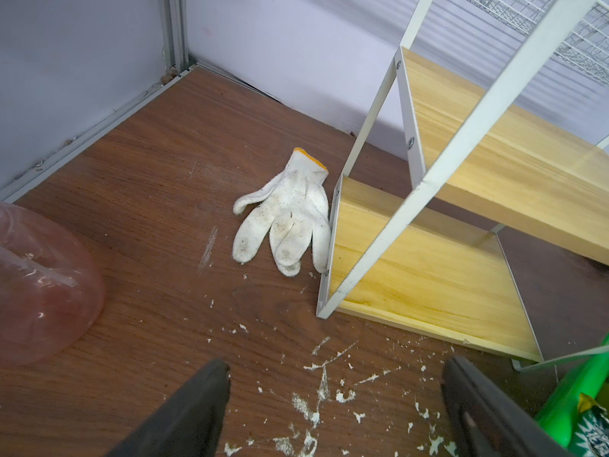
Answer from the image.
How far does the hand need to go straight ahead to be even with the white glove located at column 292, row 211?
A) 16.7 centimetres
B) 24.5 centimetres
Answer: B) 24.5 centimetres
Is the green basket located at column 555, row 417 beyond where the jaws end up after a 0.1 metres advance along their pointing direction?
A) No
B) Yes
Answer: A) No
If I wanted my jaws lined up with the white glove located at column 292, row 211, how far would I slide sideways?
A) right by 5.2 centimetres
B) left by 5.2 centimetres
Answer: B) left by 5.2 centimetres
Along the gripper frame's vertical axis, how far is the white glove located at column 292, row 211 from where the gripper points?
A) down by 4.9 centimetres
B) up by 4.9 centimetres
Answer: A) down by 4.9 centimetres
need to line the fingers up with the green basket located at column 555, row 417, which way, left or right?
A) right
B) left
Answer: A) right
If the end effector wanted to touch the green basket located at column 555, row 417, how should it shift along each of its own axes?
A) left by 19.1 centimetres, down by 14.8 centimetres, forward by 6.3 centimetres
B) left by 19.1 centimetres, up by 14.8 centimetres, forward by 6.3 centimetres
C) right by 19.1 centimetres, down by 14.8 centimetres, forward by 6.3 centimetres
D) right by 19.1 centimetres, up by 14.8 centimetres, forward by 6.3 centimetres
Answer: C) right by 19.1 centimetres, down by 14.8 centimetres, forward by 6.3 centimetres
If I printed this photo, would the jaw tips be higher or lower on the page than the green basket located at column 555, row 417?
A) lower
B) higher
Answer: B) higher
